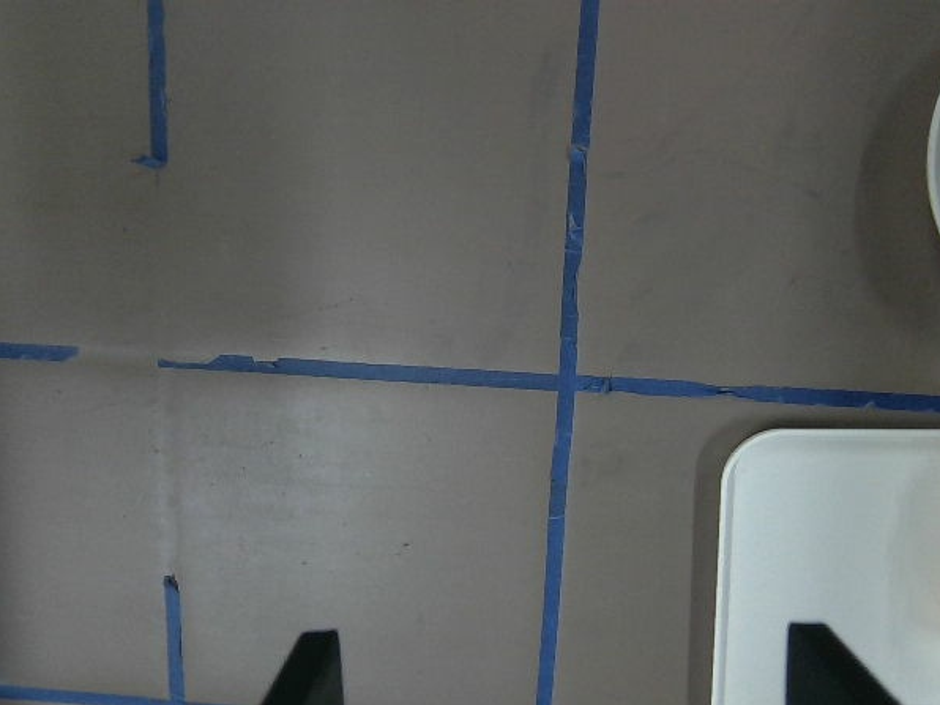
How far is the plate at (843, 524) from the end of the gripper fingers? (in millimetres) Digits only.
338
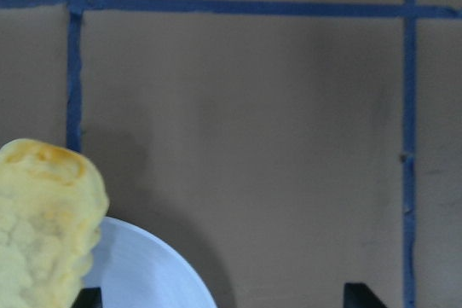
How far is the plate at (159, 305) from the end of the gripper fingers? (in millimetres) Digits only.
127
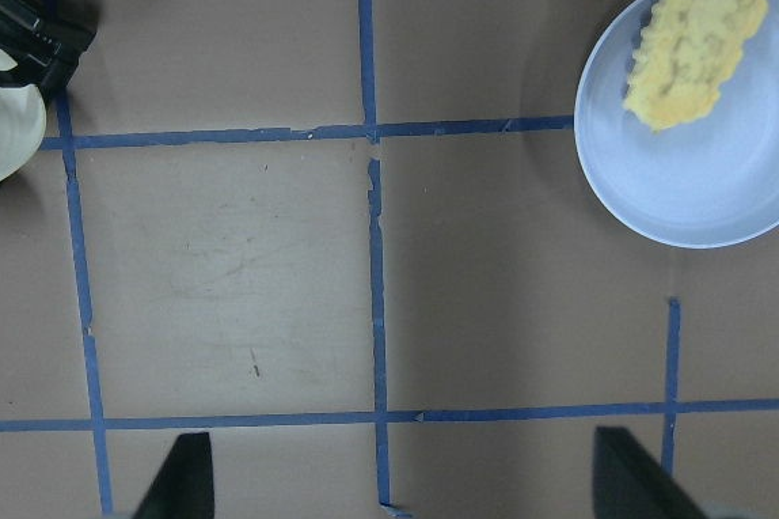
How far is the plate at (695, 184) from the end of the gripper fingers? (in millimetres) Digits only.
426
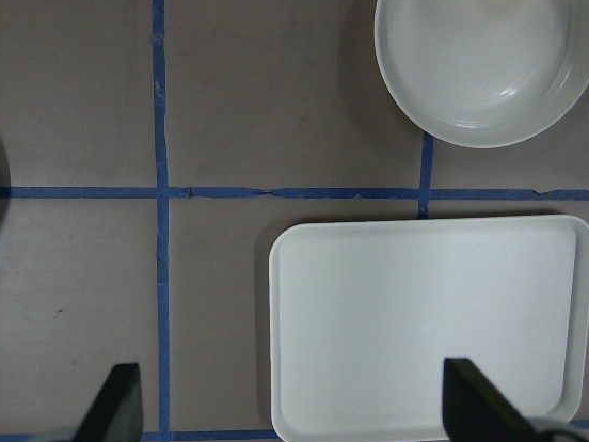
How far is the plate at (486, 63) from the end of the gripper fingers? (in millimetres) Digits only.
377
